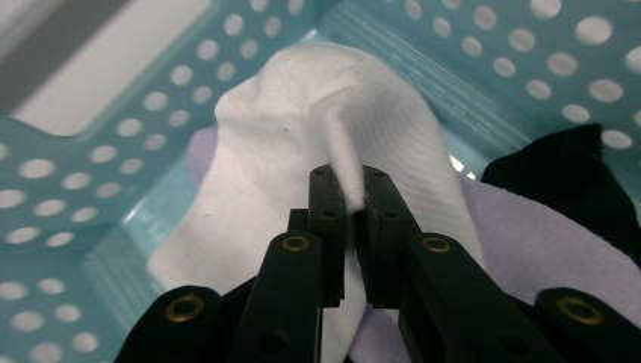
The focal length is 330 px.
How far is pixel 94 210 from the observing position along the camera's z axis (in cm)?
14.6

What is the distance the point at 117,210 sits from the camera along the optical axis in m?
0.155

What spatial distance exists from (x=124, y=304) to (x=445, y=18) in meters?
0.186

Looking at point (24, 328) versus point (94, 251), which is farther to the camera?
point (94, 251)

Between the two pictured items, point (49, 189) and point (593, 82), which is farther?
point (49, 189)

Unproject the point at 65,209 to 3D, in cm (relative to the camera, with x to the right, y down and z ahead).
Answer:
(-10.5, 1.2, 13.5)

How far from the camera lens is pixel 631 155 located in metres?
0.111

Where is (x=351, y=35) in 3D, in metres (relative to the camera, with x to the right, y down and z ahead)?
(0.016, -0.073, 0.165)

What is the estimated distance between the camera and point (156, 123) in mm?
139

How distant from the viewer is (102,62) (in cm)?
11.0

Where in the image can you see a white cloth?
(303,121)

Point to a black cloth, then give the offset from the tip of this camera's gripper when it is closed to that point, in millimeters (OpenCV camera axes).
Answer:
[567,182], offset (75, -6, -2)

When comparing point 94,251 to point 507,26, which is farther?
point 94,251

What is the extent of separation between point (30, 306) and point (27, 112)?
2.93 inches

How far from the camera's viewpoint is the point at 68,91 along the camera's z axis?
0.355 ft

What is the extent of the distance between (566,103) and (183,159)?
0.162 m

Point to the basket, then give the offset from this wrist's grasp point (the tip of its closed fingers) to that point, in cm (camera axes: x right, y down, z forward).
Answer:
[91,91], offset (-8.8, -3.8, 0.1)

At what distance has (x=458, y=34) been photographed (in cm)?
12.9

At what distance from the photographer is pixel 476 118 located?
0.142 metres

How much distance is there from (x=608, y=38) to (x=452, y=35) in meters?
0.053
